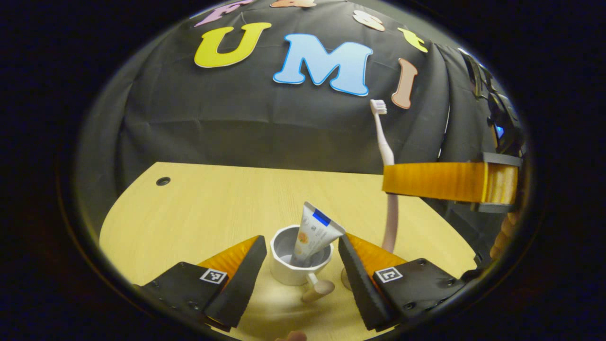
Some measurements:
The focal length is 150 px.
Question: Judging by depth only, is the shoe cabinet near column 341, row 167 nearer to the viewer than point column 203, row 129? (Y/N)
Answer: no shoe cabinet visible

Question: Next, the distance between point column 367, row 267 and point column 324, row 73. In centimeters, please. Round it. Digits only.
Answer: 62

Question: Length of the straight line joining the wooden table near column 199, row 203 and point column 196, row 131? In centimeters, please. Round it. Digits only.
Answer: 40

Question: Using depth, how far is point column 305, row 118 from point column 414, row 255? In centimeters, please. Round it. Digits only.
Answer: 62

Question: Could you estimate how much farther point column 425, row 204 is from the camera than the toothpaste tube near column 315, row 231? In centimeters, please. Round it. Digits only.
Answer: 37

